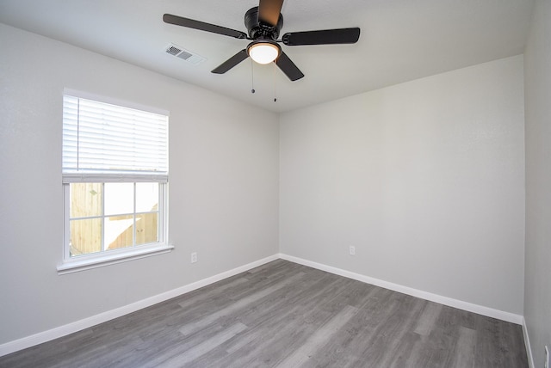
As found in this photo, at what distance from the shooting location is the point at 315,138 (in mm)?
3854

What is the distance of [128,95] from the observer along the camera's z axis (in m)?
2.51

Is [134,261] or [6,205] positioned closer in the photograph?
[6,205]

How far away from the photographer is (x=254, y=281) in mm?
3312

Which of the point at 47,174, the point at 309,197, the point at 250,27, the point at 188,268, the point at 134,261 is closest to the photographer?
the point at 250,27

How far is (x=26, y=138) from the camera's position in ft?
6.50

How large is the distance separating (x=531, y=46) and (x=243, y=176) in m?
3.23

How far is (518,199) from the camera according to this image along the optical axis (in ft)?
7.57

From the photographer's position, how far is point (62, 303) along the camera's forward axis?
2121mm

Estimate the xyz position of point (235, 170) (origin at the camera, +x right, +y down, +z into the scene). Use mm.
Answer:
(-595, -198, 3580)

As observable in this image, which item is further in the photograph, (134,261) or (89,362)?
(134,261)

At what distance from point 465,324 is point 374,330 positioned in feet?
3.01

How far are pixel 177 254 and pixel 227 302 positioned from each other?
0.82 meters

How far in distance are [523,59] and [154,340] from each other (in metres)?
4.20

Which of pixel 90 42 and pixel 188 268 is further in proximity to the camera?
pixel 188 268

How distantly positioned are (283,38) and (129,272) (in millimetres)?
2639

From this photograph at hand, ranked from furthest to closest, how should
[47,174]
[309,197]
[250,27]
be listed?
1. [309,197]
2. [47,174]
3. [250,27]

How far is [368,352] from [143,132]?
3012 mm

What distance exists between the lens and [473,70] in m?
2.52

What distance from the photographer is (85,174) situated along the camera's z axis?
2.25m

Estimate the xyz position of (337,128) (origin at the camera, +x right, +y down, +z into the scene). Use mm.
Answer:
(920, -830, 3598)

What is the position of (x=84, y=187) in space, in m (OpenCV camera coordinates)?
(-1.83, 0.03, 2.31)

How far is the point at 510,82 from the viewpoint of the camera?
2.35 m
